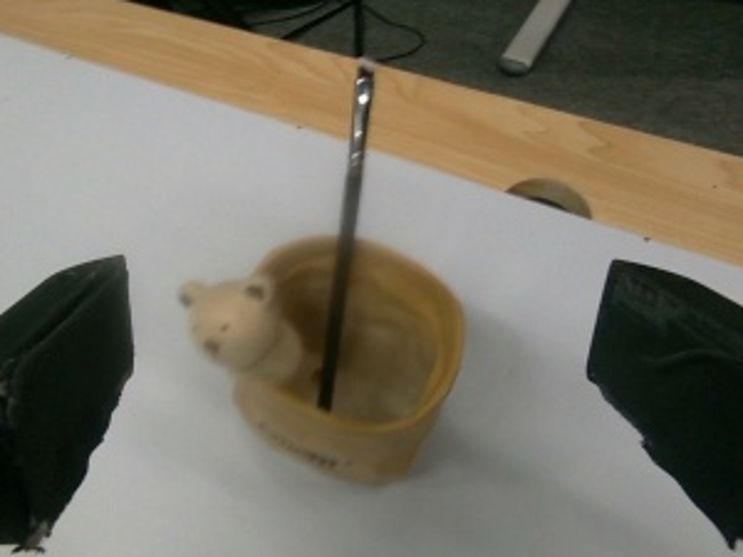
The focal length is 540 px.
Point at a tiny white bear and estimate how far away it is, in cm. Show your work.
Location: (243, 332)
Edge pixels: (227, 282), (259, 376)
Apparent span = √((259 − 227)² + (376 − 282)²) = 99 px
Physical span ≈ 3.0 cm
Depth = focal length × physical span / apparent span = 540 × 3.0 / 99 = 16.4 cm
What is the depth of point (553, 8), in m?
1.350
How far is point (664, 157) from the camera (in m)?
0.318
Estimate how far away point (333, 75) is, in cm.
39.1
